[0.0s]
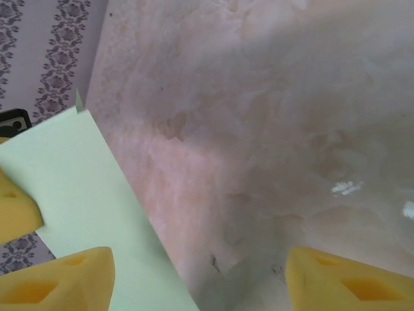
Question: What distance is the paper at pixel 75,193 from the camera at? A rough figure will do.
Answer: 107mm

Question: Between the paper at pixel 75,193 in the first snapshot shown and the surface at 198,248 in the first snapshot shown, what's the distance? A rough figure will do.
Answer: 115mm

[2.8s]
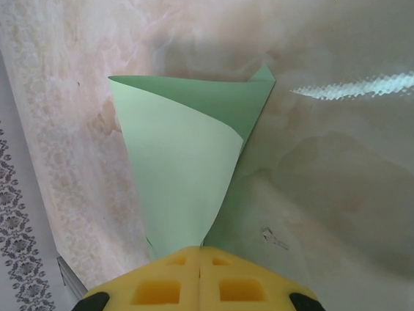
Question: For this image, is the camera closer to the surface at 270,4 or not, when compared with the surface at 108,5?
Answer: yes

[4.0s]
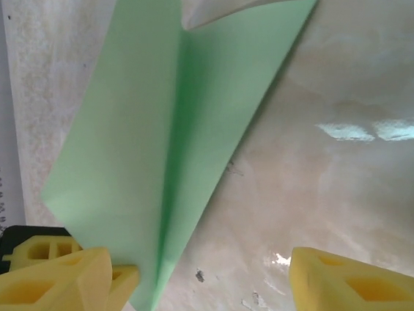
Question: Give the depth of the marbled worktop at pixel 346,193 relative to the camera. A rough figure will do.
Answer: 114mm

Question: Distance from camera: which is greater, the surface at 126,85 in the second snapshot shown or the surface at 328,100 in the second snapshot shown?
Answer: the surface at 126,85 in the second snapshot shown

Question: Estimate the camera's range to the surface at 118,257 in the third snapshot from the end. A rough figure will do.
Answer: 114mm

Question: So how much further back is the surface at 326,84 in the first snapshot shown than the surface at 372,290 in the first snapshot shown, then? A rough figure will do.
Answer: 68mm

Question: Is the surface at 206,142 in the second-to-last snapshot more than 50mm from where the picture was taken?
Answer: yes

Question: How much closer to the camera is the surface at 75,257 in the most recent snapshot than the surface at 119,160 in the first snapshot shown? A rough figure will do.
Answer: 303mm

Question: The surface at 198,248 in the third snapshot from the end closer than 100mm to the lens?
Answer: no

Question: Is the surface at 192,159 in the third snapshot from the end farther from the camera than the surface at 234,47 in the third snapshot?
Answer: yes

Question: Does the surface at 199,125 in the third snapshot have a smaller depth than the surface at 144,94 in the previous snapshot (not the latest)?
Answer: no

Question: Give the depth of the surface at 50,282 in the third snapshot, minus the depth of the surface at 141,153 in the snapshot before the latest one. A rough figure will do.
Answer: -67mm

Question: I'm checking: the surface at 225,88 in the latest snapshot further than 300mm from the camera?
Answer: no

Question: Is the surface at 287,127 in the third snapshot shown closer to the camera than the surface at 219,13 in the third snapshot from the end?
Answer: yes

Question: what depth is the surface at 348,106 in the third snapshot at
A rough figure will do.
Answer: 110mm

